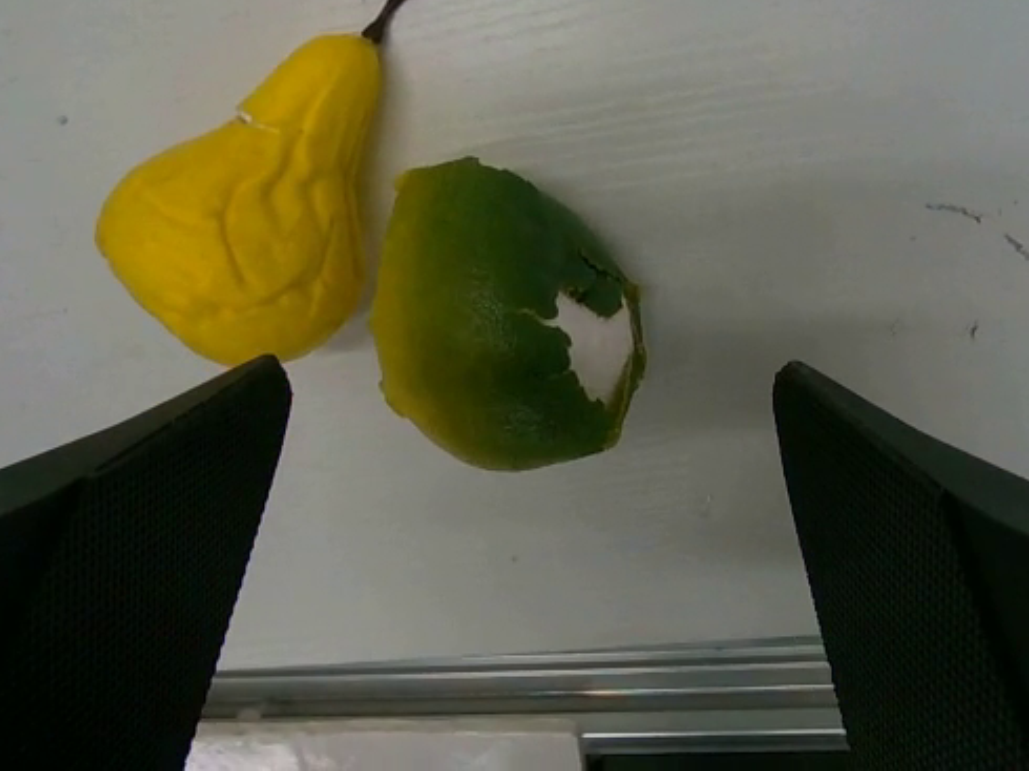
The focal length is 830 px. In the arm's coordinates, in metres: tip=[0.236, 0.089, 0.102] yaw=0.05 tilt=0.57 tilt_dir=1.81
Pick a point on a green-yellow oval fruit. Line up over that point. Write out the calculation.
Green-yellow oval fruit: at (505, 314)
Spot straight below the gripper: (558, 293)
Offset right in the image ≈ -0.011 m
Offset up in the image ≈ -0.002 m
Image right, in the arm's axes = (cos(yaw), sin(yaw)) = (cos(0.05), sin(0.05)) = (0.999, 0.050)
Image up, in the arm's axes = (-sin(yaw), cos(yaw)) = (-0.050, 0.999)
Move = offset right × image right + offset up × image up = -0.011 × (0.999, 0.050) + (-0.002) × (-0.050, 0.999) = (-0.011, -0.003) m
Target = tip + move = (0.236, 0.089) + (-0.011, -0.003) = (0.225, 0.086) m
Length of the move = √((-0.011)² + (-0.003)²) = 0.011 m
Already lined up (within 0.02 m)? 0.011 < 0.02, so yes
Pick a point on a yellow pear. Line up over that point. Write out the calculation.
Yellow pear: at (229, 234)
Spot straight below the gripper: (558, 293)
Offset right in the image ≈ -0.076 m
Offset up in the image ≈ 0.012 m
Image right, in the arm's axes = (cos(yaw), sin(yaw)) = (cos(0.05), sin(0.05)) = (0.999, 0.050)
Image up, in the arm's axes = (-sin(yaw), cos(yaw)) = (-0.050, 0.999)
Move = offset right × image right + offset up × image up = -0.076 × (0.999, 0.050) + 0.012 × (-0.050, 0.999) = (-0.077, 0.008) m
Target = tip + move = (0.236, 0.089) + (-0.077, 0.008) = (0.159, 0.097) m
Length of the move = √((-0.077)² + 0.008²) = 0.077 m
Already lined up (within 0.02 m)? 0.077 ≥ 0.02, so no
